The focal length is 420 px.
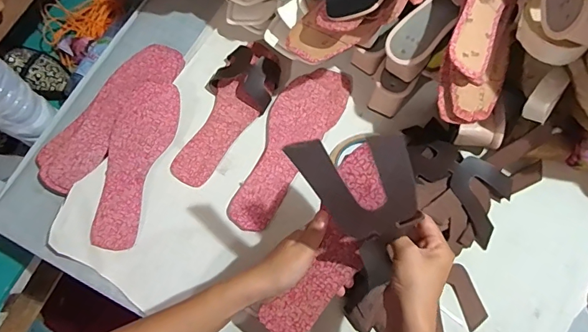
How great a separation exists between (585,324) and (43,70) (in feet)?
3.14

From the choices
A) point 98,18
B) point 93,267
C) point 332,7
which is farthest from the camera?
point 98,18

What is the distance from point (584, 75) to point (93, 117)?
634 mm

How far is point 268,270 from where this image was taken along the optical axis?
0.43 m

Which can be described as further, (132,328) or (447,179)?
(447,179)

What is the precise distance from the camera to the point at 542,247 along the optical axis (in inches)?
23.17

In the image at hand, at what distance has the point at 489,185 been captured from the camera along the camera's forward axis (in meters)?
0.59

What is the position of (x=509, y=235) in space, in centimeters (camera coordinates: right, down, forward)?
(29.8, 9.6, 58.9)

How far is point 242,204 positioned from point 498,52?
0.38 m

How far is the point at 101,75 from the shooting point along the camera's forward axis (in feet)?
2.20

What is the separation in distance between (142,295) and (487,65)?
0.52 m

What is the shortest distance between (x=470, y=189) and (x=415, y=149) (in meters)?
0.09

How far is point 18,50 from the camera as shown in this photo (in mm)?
780

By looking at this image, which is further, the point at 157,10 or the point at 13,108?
the point at 157,10

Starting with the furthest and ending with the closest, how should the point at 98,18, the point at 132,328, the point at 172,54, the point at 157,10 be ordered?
the point at 98,18
the point at 157,10
the point at 172,54
the point at 132,328

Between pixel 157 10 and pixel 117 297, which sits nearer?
pixel 117 297

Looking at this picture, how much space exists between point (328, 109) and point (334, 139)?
1.89 inches

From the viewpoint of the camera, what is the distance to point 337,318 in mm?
549

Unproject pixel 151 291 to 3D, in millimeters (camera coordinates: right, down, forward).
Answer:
(-190, 166, 560)

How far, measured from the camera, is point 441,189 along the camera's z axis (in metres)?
0.56

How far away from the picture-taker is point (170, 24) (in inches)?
27.18

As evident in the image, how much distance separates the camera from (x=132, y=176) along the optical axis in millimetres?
592

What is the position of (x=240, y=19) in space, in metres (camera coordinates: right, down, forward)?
(-0.081, -0.221, 0.636)
